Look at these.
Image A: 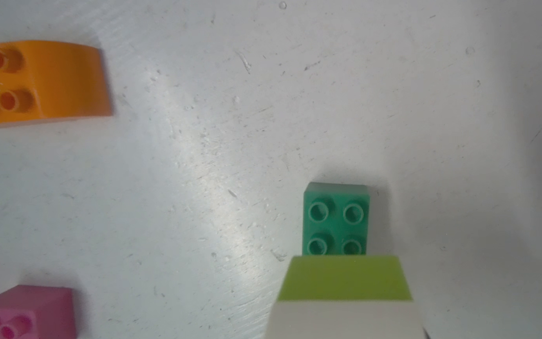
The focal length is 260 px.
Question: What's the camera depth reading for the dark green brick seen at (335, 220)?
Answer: 12.2 centimetres

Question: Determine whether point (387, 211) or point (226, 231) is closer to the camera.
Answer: point (387, 211)

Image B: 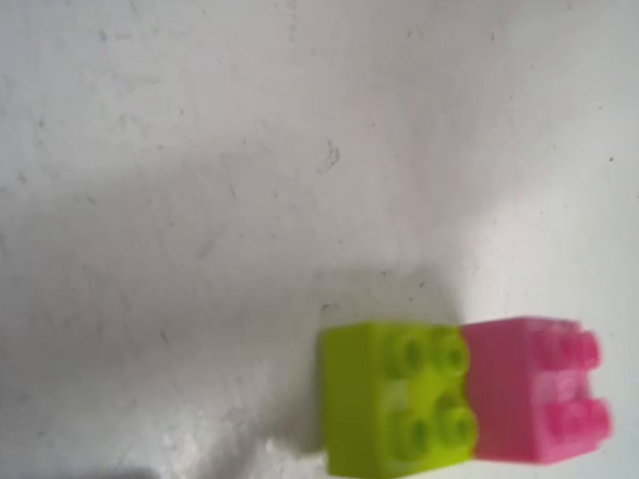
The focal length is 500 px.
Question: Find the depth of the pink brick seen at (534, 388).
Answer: 12.3 centimetres

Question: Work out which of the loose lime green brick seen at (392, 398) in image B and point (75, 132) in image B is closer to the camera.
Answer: point (75, 132) in image B

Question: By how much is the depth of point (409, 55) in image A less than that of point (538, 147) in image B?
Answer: 8.3 centimetres

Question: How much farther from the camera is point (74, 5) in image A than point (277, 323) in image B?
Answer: 3.4 centimetres

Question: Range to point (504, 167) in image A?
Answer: 11.6 centimetres

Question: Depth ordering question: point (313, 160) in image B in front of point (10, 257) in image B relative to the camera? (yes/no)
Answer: no

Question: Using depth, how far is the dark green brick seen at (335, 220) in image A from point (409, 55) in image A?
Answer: 8.5 centimetres

